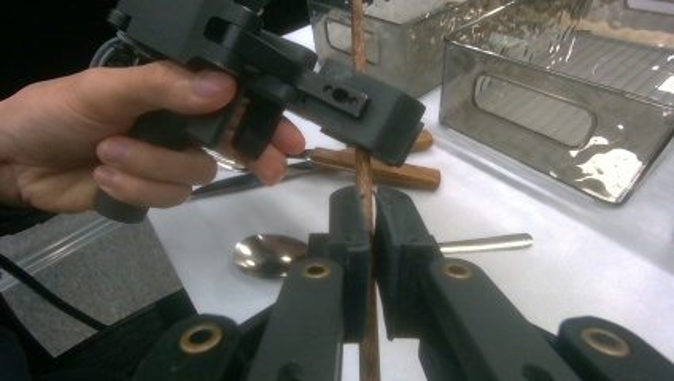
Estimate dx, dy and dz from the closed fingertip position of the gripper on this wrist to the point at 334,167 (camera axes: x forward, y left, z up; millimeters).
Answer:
(155, 10, 24)

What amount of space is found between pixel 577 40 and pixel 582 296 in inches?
13.14

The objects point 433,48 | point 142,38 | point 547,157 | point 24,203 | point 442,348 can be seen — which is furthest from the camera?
point 433,48

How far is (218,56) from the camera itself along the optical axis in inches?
4.43

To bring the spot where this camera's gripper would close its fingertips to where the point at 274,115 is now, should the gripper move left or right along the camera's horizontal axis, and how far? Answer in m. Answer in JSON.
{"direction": "left", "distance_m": 0.038}

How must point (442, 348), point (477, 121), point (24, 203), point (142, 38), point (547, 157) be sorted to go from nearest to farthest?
point (442, 348) → point (142, 38) → point (24, 203) → point (547, 157) → point (477, 121)

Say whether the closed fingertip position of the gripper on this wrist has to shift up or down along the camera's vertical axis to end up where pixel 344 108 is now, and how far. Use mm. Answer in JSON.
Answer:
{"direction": "up", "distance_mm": 35}

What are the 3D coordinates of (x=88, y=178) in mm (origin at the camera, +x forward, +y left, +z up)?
(177, 128, 6)

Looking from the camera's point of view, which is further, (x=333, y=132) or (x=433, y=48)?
(x=433, y=48)

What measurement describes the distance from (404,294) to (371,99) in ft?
0.23

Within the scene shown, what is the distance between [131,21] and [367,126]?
0.10 meters

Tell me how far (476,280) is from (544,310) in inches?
6.02

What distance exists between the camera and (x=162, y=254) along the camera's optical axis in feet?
3.55

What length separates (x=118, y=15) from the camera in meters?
0.13

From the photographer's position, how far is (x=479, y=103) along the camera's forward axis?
0.26 m

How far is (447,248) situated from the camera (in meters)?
0.22

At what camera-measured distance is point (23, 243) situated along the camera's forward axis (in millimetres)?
1177

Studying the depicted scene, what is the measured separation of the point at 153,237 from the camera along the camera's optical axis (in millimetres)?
1137

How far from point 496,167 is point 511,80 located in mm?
67

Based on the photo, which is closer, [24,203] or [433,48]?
[24,203]

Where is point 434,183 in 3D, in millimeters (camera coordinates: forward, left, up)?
(249, -71, 5)

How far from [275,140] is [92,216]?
134.6 centimetres

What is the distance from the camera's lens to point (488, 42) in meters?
0.29

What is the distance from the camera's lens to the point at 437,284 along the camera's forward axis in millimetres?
65

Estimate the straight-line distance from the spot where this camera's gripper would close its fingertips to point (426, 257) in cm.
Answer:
4.0

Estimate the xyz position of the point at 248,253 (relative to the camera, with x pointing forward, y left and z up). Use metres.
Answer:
(0.220, 0.056, -0.040)

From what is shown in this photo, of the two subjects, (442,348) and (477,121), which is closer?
(442,348)
